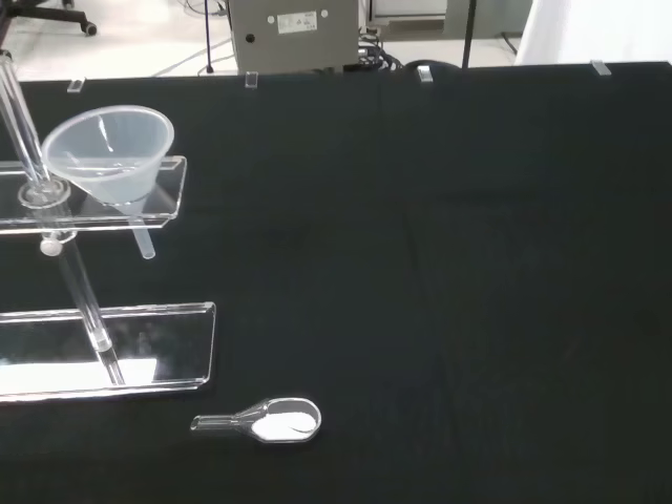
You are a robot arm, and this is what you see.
### Depth-wise, the spot at <536, 399> or the spot at <175, 279>: which comes first?
spot at <536, 399>

### is the spot at <579, 342> further away than 300 millimetres from cam
(yes/no)
yes

### Roughly how much farther back than the spot at <72, 431> is the spot at <419, 242> in millimeters? No need to be exact.
180

### Calculate the distance from the spot at <579, 342> to the spot at <419, 242>. Measure in millimeters. No need to be exact.
197

### Distance of the spot at <403, 286> from the lens in millimeters? No need to be exact.
662

